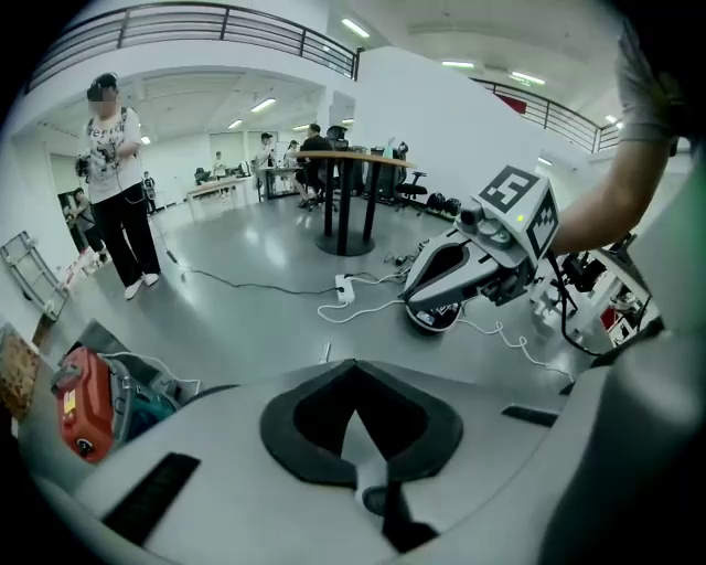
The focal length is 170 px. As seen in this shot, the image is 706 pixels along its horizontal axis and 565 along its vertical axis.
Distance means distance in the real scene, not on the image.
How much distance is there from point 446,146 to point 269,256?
3.561 meters

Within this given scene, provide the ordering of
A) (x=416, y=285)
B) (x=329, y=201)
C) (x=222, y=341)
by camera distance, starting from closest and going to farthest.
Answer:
(x=416, y=285) → (x=222, y=341) → (x=329, y=201)

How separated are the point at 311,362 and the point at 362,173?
143.38 inches

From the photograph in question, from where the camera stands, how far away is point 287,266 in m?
1.206

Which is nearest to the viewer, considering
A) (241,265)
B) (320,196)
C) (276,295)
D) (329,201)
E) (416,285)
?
(416,285)

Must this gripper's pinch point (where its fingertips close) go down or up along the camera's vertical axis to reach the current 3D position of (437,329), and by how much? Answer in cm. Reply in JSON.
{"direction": "down", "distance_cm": 20.0}

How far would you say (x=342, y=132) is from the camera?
176.6 cm

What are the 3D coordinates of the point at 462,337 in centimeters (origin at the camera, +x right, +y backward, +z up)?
(63.4, -83.2, -33.6)

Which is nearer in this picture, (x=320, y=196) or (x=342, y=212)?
(x=342, y=212)

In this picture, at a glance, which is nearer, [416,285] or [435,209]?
[416,285]

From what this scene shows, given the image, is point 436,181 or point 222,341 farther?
point 436,181

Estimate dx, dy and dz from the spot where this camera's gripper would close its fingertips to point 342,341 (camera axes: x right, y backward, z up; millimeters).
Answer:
(-57, -661, -248)

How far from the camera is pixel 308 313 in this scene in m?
0.881

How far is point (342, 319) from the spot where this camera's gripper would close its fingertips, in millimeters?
784

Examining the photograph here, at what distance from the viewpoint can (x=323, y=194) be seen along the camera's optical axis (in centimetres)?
255.9

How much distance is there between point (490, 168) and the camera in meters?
2.187

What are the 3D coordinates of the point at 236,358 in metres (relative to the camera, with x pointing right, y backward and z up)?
(-0.524, -0.624, -0.359)

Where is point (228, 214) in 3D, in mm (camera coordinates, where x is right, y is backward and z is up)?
(-1940, -2171, 1010)

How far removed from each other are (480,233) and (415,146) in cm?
381.7

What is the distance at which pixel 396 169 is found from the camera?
2.629 meters

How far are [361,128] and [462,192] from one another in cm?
266.6

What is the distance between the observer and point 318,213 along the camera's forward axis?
7.488 ft

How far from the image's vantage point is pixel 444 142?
2399 millimetres

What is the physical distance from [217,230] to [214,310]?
4.783 feet

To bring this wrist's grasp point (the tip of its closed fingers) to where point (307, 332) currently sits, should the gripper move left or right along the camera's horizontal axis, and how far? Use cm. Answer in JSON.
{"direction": "left", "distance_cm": 23.2}

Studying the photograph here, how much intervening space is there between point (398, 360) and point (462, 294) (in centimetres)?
67.7

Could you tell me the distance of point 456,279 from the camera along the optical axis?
0.152 m
